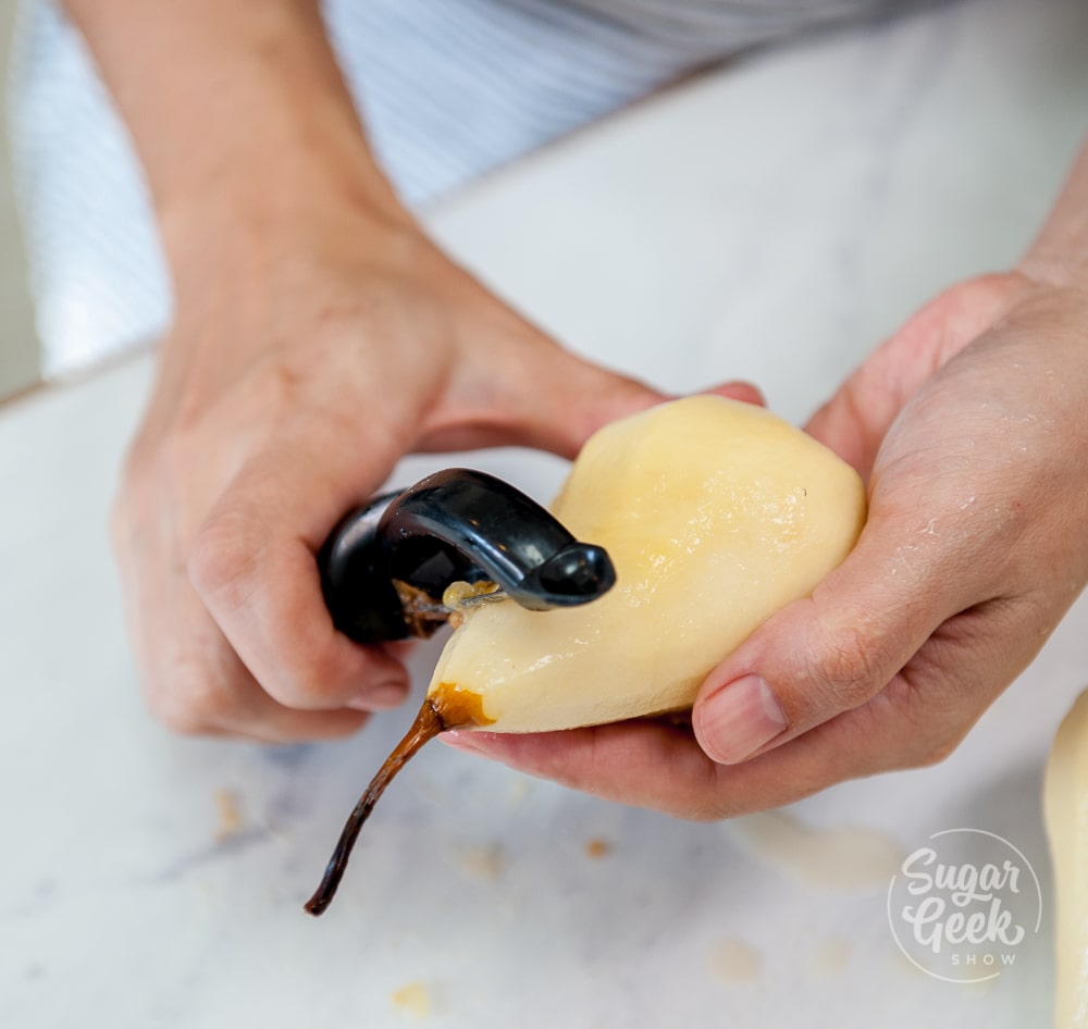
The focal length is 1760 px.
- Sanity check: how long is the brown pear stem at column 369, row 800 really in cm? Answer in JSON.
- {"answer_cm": 4.6}
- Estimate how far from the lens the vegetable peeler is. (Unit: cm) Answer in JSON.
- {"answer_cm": 35.5}
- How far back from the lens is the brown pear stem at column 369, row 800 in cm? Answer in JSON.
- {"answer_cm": 33.5}
